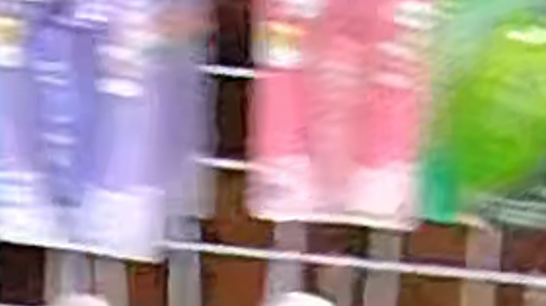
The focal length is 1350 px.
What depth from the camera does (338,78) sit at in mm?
623

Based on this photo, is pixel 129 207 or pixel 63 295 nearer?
pixel 129 207

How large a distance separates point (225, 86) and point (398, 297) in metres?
0.143

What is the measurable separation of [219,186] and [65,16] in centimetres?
14.0

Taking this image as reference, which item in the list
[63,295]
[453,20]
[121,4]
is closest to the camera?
[121,4]

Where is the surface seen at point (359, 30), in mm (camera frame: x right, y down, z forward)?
(39, -55, 612)

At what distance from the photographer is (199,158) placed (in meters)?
0.645

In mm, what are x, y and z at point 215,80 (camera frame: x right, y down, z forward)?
(-26, -33, 626)

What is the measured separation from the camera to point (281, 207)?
0.657 metres

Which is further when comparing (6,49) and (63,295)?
(63,295)

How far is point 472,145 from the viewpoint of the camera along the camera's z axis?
0.637 meters

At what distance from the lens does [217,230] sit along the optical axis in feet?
2.206

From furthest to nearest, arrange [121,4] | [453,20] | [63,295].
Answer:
[63,295] > [453,20] > [121,4]

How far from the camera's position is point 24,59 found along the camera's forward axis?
56.1cm

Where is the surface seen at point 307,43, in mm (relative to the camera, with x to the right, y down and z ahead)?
(16, -49, 616)

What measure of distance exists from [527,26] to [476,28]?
23 mm

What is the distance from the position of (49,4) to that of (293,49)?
120 mm

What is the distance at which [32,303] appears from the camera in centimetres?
70.6

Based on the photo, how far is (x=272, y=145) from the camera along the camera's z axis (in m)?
0.641

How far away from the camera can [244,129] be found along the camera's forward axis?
2.093ft

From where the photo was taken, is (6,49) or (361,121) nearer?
(6,49)

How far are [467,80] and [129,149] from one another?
0.524 ft

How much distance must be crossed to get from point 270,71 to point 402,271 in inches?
5.01
